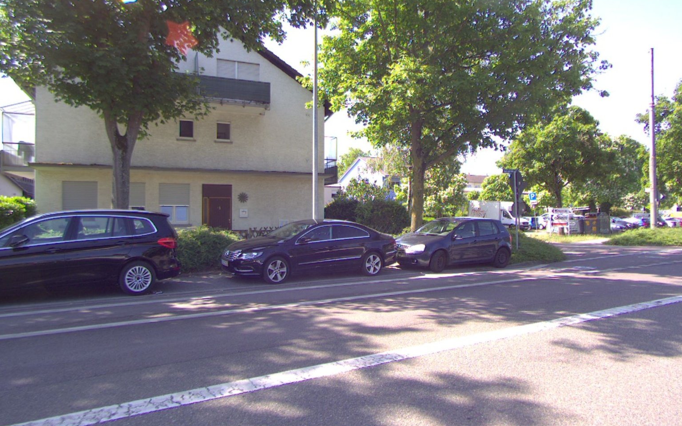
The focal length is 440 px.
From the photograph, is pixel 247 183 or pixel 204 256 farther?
pixel 247 183

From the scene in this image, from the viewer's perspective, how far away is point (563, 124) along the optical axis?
29.9m

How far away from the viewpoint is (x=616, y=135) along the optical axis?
67055 millimetres

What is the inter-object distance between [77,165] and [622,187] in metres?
68.1

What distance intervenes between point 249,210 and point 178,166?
12.5ft

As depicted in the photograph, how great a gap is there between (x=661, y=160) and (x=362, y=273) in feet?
81.9

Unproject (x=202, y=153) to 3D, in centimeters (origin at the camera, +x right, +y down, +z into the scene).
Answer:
(-610, -252, 1906)

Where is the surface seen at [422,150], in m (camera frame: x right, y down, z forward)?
(3.03, -2.22, 16.46)

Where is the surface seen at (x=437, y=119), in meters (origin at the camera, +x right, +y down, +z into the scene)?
(4.06, -3.82, 18.72)

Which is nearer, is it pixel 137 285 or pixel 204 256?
pixel 137 285

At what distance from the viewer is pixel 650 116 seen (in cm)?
2615

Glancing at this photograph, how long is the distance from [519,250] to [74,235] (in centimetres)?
1316

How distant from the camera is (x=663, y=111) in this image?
28072mm

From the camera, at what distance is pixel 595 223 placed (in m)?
34.8

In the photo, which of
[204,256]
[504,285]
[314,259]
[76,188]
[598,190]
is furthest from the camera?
[598,190]

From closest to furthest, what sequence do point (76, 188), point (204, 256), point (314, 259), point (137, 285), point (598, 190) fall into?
point (137, 285)
point (314, 259)
point (204, 256)
point (76, 188)
point (598, 190)

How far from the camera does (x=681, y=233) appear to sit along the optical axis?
80.4 ft

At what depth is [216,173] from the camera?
19.3 meters

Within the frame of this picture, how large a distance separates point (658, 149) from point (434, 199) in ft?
70.7

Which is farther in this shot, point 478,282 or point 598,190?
point 598,190

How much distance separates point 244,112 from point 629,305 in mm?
16674

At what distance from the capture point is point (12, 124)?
59.0ft

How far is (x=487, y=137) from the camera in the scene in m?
16.0
